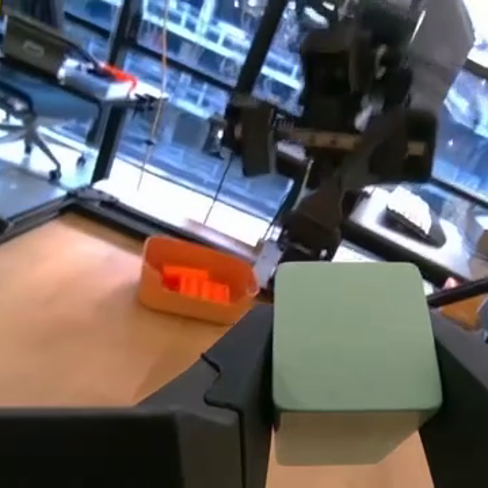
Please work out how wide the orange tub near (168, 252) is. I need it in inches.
6.1 inches
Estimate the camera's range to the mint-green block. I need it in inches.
3.1 inches
